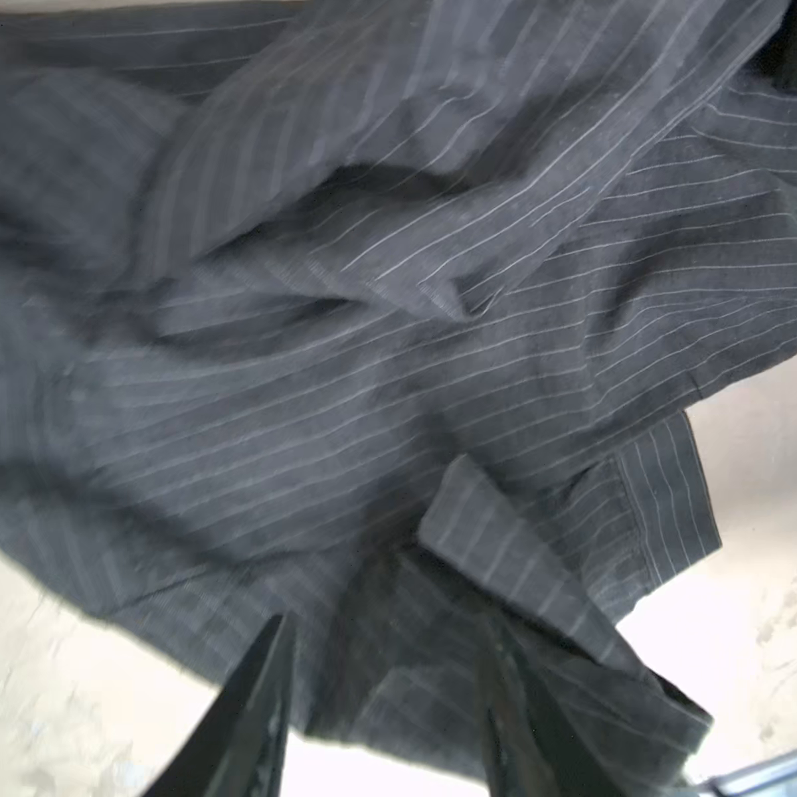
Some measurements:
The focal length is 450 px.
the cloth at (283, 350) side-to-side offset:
Left 1.8 inches.
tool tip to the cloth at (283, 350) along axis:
5.3 inches.
